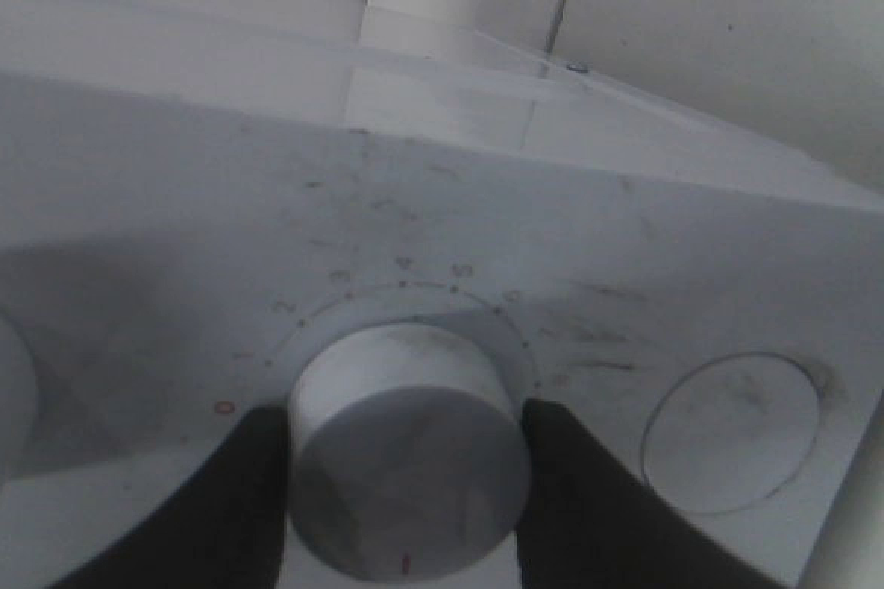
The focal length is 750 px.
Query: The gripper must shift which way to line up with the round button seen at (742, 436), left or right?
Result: right
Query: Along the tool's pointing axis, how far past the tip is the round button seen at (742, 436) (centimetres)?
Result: 1.7 centimetres
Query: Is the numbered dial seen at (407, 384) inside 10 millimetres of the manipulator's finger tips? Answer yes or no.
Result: no
